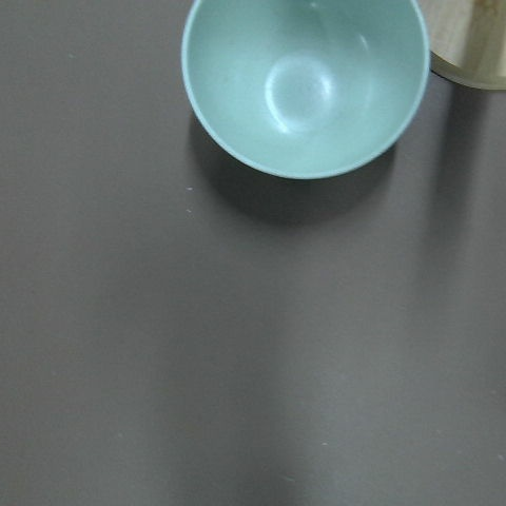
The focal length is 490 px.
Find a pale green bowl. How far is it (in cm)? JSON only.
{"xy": [305, 84], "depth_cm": 31.5}
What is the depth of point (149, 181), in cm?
31.6
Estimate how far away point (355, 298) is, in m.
0.316
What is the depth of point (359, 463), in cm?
31.5
